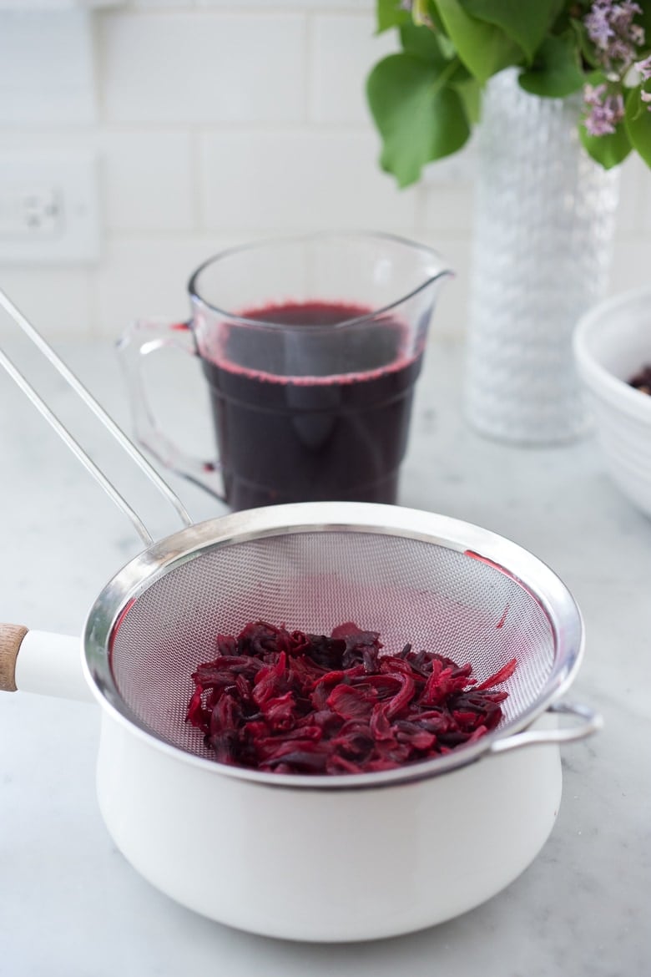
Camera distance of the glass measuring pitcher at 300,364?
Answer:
Approx. 83.3 cm.
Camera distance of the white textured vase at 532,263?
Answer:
Approx. 95.1 cm.
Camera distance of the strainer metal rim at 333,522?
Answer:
Approx. 77.2 cm.
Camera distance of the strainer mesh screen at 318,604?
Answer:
Approx. 79.2 cm.
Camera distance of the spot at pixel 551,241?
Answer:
Approx. 94.3 cm.
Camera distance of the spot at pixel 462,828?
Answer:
Approx. 64.0 cm.
